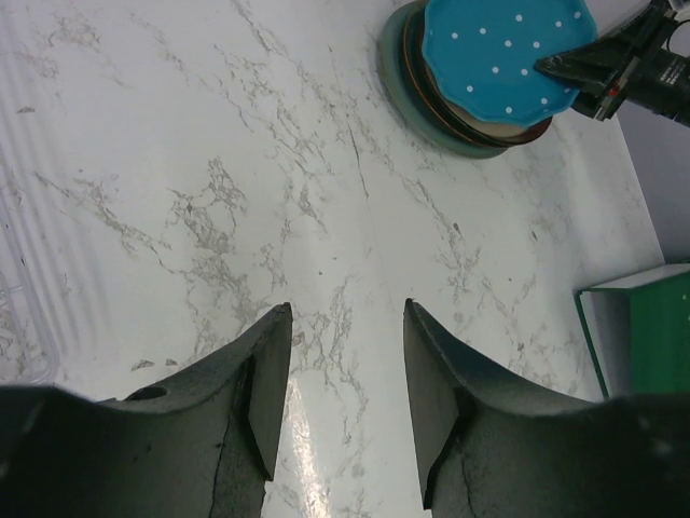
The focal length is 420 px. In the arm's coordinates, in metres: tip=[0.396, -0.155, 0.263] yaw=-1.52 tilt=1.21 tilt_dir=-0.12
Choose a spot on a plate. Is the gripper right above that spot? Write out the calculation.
Plate: at (501, 56)
Where the gripper would land: (236, 357)
Offset right in the image ≈ 0.256 m
Offset up in the image ≈ 0.332 m
Image right, in the arm's axes = (cos(yaw), sin(yaw)) = (cos(-1.52), sin(-1.52)) = (0.051, -0.999)
Image up, in the arm's axes = (-sin(yaw), cos(yaw)) = (0.999, 0.051)
Move = offset right × image right + offset up × image up = 0.256 × (0.051, -0.999) + 0.332 × (0.999, 0.051) = (0.345, -0.239) m
Goal = tip + move = (0.396, -0.155) + (0.345, -0.239) = (0.741, -0.394) m
Length of the move = √(0.345² + (-0.239)²) = 0.420 m
Lined up (within 0.02 m)? 0.420 ≥ 0.02, so no
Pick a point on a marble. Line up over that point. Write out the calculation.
Marble: at (343, 399)
Where the gripper would land: (236, 357)
Offset right in the image ≈ 0.102 m
Offset up in the image ≈ -0.036 m
Image right, in the arm's axes = (cos(yaw), sin(yaw)) = (cos(-1.52), sin(-1.52)) = (0.051, -0.999)
Image up, in the arm's axes = (-sin(yaw), cos(yaw)) = (0.999, 0.051)
Move = offset right × image right + offset up × image up = 0.102 × (0.051, -0.999) + (-0.036) × (0.999, 0.051) = (-0.031, -0.104) m
Goal = tip + move = (0.396, -0.155) + (-0.031, -0.104) = (0.365, -0.259) m
Length of the move = √((-0.031)² + (-0.104)²) = 0.109 m
Lined up before moving (within 0.02 m)? 0.109 ≥ 0.02, so no
